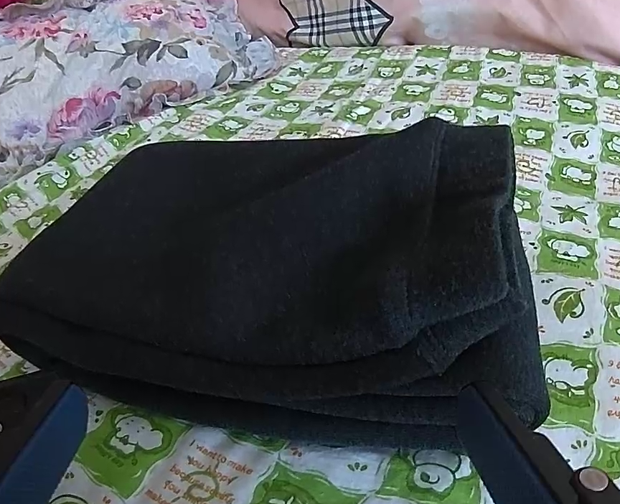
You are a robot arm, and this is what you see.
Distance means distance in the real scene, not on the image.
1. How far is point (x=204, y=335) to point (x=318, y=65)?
0.439 m
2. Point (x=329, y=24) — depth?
0.528 m
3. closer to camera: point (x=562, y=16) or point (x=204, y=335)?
point (x=204, y=335)
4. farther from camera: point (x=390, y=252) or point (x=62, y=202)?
point (x=62, y=202)
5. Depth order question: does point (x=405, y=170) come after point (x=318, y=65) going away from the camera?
nope
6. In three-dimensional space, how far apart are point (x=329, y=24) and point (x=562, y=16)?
0.299 m
